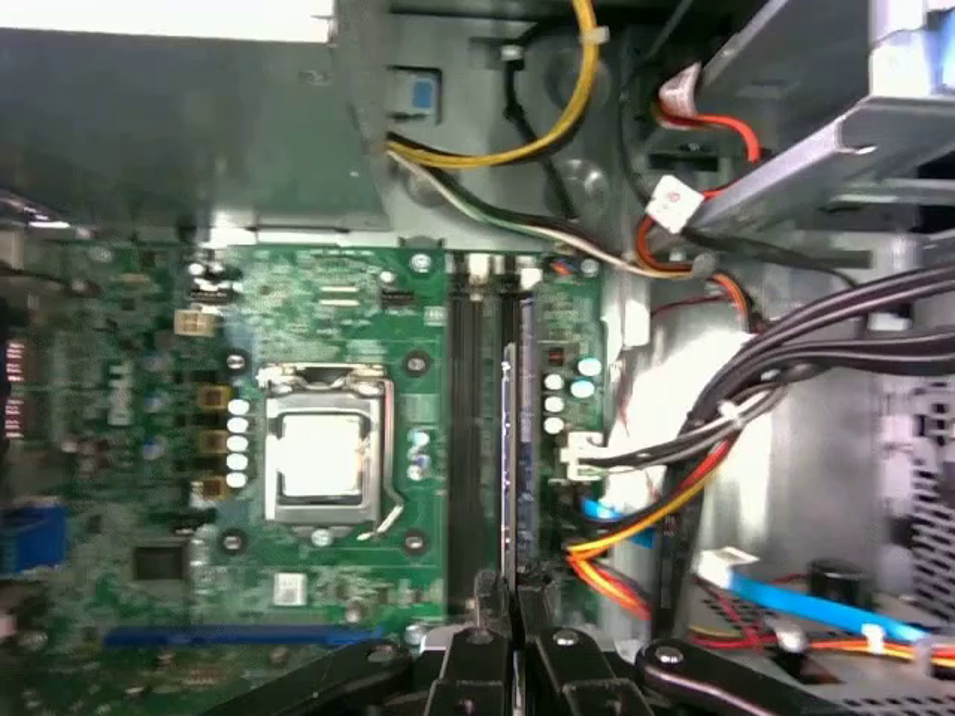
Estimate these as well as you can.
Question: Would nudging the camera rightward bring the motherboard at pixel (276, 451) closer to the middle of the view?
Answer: No.

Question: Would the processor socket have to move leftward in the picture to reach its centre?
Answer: No.

